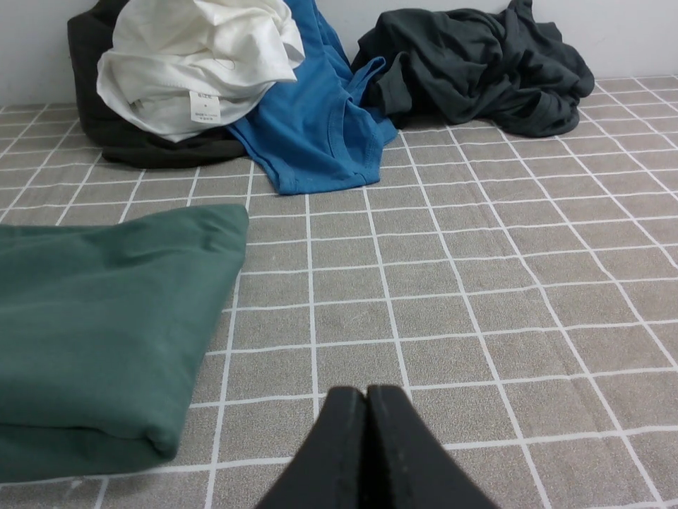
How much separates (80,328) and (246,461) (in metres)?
0.115

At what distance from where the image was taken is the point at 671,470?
28.8 centimetres

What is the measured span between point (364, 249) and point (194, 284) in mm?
131

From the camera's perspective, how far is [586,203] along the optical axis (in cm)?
49.6

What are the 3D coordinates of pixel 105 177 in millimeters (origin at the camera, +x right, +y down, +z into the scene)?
(-205, -68, 567)

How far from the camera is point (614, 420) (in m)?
0.314

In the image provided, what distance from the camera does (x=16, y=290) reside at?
38.5cm

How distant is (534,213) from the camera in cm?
48.6

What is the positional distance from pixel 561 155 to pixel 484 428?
338 mm

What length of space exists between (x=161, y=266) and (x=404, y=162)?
0.264 m

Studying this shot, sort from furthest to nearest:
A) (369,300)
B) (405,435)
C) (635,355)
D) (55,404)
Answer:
1. (369,300)
2. (635,355)
3. (55,404)
4. (405,435)

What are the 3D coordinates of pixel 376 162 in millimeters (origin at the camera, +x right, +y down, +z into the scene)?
(32, -80, 558)

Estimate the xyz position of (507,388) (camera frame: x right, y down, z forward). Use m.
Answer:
(0.088, 0.070, 0.334)

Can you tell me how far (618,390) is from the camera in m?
0.330

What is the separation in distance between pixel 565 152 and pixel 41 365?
463 mm

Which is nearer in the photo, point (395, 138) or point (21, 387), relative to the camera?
point (21, 387)

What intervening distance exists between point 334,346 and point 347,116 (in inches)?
10.70

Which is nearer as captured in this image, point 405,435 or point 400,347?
point 405,435

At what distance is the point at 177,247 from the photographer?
0.406m

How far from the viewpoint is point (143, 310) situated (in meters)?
0.344

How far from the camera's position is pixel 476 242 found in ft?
1.492

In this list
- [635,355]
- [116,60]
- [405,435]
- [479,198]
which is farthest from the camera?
[116,60]

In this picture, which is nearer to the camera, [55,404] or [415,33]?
[55,404]
